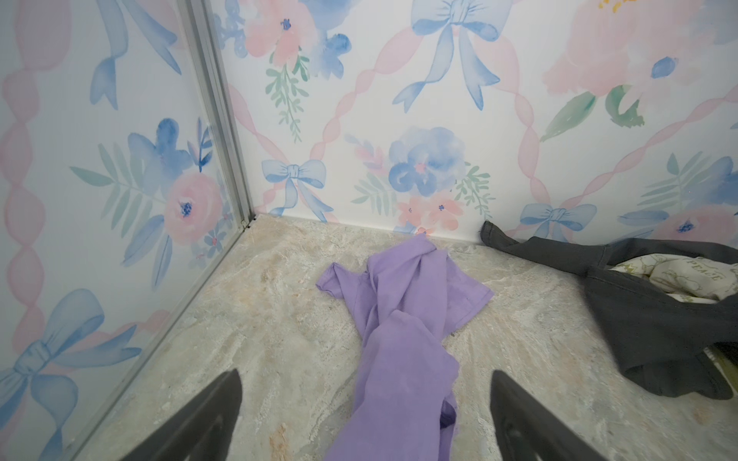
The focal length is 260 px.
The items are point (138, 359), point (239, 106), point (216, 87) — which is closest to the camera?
point (138, 359)

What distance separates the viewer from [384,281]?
1.342ft

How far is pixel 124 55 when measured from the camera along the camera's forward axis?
32.1 cm

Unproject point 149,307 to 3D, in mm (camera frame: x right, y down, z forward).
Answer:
(-334, 103, 404)

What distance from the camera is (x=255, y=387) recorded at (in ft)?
1.078

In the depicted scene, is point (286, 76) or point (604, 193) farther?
point (604, 193)

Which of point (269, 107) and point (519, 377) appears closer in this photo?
point (519, 377)

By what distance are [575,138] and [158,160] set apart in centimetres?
69.6

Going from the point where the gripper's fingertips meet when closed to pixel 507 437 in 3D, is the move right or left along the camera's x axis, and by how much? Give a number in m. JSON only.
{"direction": "right", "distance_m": 0.047}

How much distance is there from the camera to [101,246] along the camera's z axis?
12.62 inches

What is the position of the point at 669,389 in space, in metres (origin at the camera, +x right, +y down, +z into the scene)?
(0.417, 0.194, 0.351)

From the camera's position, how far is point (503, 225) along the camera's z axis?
57.7 cm

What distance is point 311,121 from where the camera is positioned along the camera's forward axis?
1.634 feet

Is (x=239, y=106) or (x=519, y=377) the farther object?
(x=239, y=106)

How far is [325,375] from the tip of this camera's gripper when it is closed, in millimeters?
285

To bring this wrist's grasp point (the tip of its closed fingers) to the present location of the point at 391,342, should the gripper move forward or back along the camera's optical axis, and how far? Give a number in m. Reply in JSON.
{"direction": "forward", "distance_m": 0.230}

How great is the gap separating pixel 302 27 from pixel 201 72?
0.608 ft

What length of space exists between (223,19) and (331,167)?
0.921ft

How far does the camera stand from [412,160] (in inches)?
20.44

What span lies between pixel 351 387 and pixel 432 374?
112 mm

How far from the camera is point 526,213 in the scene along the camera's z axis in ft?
1.821

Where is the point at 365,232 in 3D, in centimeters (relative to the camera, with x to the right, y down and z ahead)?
(0.4, -0.8, 57.8)

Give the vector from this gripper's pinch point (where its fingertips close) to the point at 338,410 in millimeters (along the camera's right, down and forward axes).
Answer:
(-30, 148, 222)

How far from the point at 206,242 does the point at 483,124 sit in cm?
57.2

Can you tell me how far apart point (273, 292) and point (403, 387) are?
0.260 metres

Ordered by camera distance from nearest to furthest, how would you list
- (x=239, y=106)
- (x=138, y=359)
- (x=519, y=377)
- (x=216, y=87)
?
(x=519, y=377) < (x=138, y=359) < (x=216, y=87) < (x=239, y=106)

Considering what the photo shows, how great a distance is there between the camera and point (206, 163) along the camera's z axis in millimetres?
492
